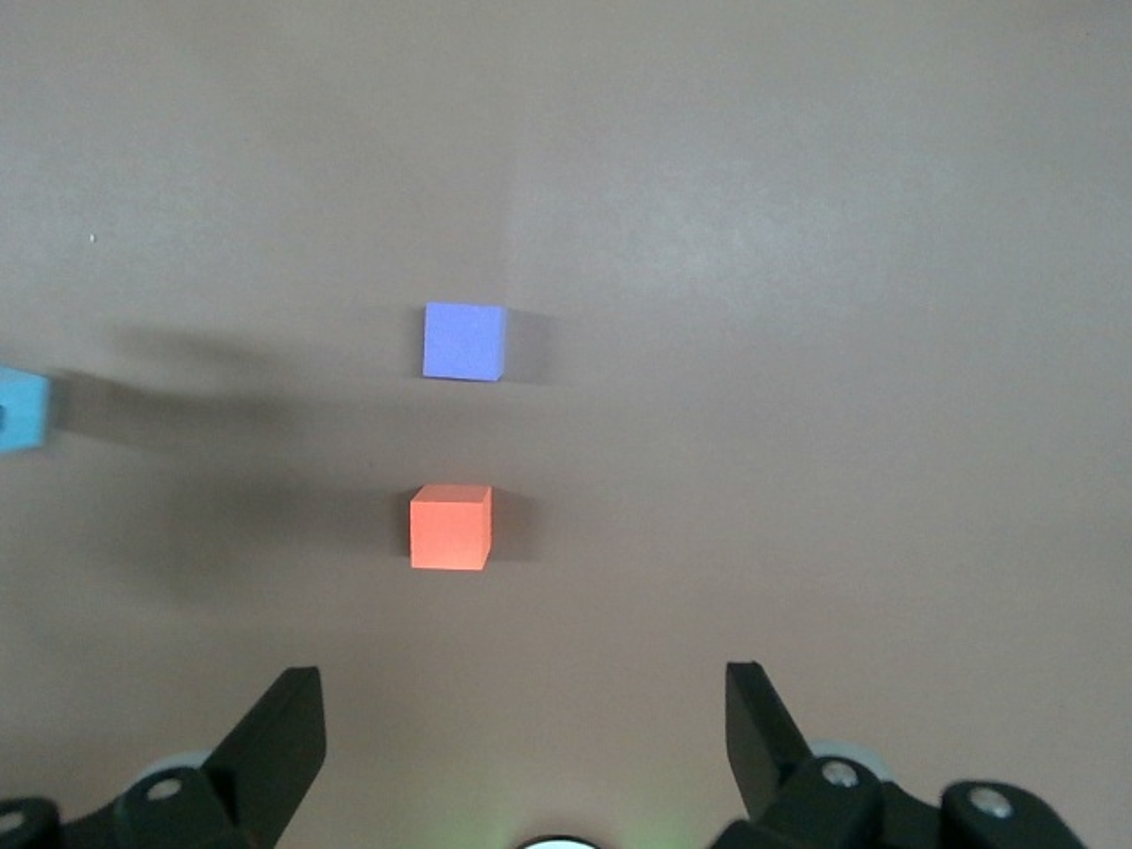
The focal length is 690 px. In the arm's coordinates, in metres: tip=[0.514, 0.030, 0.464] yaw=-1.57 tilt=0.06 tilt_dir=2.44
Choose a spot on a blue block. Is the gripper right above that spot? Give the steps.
Blue block: pixel (466, 335)
Where the gripper would land: (572, 410)
Gap right in the picture ~ -0.084 m
Gap up in the picture ~ 0.071 m
Picture right, in the arm's axes = (cos(yaw), sin(yaw)) = (cos(-1.57), sin(-1.57)) = (0.001, -1.000)
Picture up, in the arm's axes = (-sin(yaw), cos(yaw)) = (1.000, 0.001)
Move = gap right * picture right + gap up * picture up = -0.084 * (0.001, -1.000) + 0.071 * (1.000, 0.001) = (0.071, 0.084) m
New position = tip + move = (0.514, 0.030) + (0.071, 0.084) = (0.585, 0.114) m
Distance to move = sqrt(0.071**2 + 0.084**2) = 0.110 m
Lined up (within 0.02 m)? 0.110 >= 0.02, so no
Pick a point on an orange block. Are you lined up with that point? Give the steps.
Orange block: pixel (450, 513)
Where the gripper would land: (572, 410)
Gap right in the picture ~ -0.104 m
Gap up in the picture ~ -0.078 m
Picture right, in the arm's axes = (cos(yaw), sin(yaw)) = (cos(-1.57), sin(-1.57)) = (0.001, -1.000)
Picture up, in the arm's axes = (-sin(yaw), cos(yaw)) = (1.000, 0.001)
Move = gap right * picture right + gap up * picture up = -0.104 * (0.001, -1.000) + (-0.078) * (1.000, 0.001) = (-0.078, 0.104) m
New position = tip + move = (0.514, 0.030) + (-0.078, 0.104) = (0.436, 0.134) m
Distance to move = sqrt((-0.078)**2 + 0.104**2) = 0.130 m
Lined up (within 0.02 m)? 0.130 >= 0.02, so no
